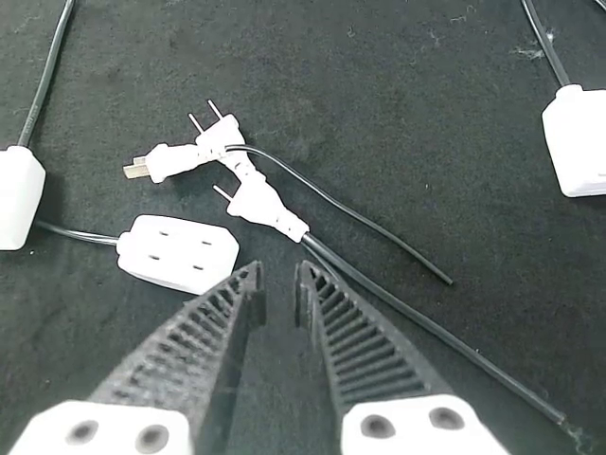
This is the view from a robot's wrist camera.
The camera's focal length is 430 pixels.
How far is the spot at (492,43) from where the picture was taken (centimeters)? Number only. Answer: 25.0
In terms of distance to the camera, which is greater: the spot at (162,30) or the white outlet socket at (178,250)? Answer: spot at (162,30)
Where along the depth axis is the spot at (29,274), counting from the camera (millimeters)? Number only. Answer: 218
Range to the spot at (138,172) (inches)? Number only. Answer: 8.7
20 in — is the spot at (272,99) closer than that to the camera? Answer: Yes.
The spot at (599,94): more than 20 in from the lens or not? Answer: No.
